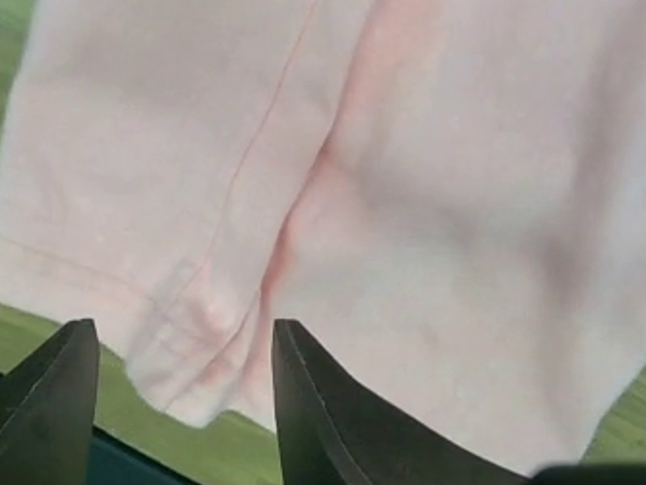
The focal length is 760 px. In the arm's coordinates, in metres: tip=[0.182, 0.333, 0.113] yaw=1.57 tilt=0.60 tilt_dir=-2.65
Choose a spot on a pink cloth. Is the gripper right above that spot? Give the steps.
Pink cloth: at (424, 66)
Spot straight below the gripper: (289, 198)
Offset right in the picture ≈ 0.038 m
Offset up in the picture ≈ 0.042 m
Picture right, in the arm's axes = (cos(yaw), sin(yaw)) = (cos(1.57), sin(1.57)) = (0.001, 1.000)
Picture up, in the arm's axes = (-sin(yaw), cos(yaw)) = (-1.000, 0.001)
Move = offset right × picture right + offset up × picture up = 0.038 × (0.001, 1.000) + 0.042 × (-1.000, 0.001) = (-0.042, 0.038) m
Target = tip + move = (0.182, 0.333) + (-0.042, 0.038) = (0.140, 0.371) m
Length of the move = √((-0.042)² + 0.038²) = 0.057 m
Lined up (within 0.02 m)? 0.057 ≥ 0.02, so no
